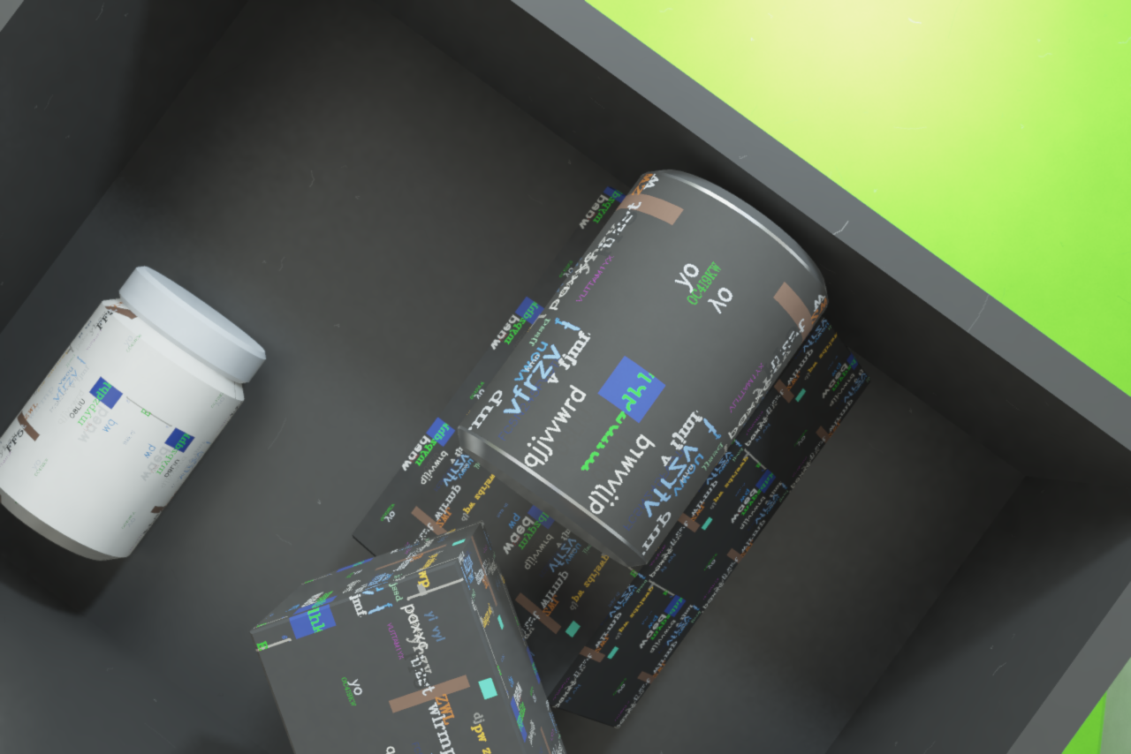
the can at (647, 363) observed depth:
459 mm.
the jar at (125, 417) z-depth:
565 mm.
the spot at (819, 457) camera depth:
629 mm.
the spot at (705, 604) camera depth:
574 mm.
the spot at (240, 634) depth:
627 mm.
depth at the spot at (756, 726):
626 mm.
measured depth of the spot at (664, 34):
638 mm.
